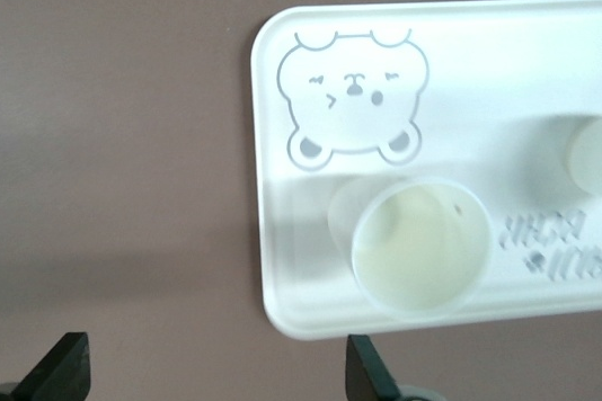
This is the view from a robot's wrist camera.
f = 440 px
**For the part of the tray seen at (480, 91) to be kept by the crop, which half of the frame should be trimmed off, left or right?**
left

**To back off from the cup, should the gripper head right or left in the camera's view?**
left

**If you faced the camera, which of your ears, right or left, would be nearer to the cup?**
left

